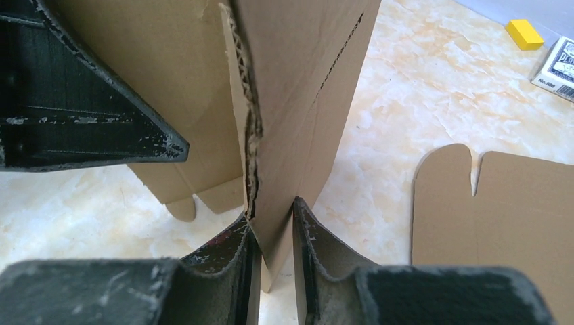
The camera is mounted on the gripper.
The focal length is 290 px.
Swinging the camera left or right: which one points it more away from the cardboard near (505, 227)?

Left

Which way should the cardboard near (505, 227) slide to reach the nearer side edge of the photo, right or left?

Right

